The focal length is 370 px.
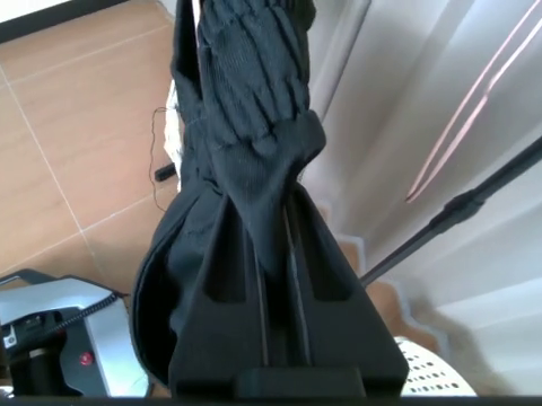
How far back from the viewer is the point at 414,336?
1.343 metres

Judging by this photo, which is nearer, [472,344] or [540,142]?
[540,142]

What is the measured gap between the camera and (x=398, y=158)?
1.039 metres

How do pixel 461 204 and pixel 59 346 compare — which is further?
pixel 59 346

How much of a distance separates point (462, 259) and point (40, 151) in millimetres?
1557

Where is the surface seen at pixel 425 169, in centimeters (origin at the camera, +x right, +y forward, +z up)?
(41.6, 103.1, 9.1)

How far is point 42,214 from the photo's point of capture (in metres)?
1.274

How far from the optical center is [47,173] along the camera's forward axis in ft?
4.457

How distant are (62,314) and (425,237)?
88.2 cm

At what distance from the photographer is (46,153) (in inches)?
55.01

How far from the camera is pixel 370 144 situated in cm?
110.4

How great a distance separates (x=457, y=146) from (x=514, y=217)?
20.7 cm

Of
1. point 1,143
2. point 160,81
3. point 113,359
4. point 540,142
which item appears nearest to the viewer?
point 540,142

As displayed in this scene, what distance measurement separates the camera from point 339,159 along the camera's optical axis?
127.0 centimetres

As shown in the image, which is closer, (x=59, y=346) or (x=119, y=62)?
(x=59, y=346)

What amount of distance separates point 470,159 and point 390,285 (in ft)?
2.265

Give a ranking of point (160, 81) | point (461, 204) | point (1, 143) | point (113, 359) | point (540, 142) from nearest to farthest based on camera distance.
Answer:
point (540, 142), point (461, 204), point (113, 359), point (1, 143), point (160, 81)

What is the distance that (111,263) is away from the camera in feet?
4.104

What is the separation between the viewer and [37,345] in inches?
34.83

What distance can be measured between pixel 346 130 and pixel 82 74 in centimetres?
127.0

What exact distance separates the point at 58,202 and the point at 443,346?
4.877ft

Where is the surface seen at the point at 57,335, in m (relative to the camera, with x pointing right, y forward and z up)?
(-0.558, 0.892, -0.347)

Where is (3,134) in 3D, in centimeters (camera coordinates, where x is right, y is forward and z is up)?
(-110.4, 139.4, 28.4)
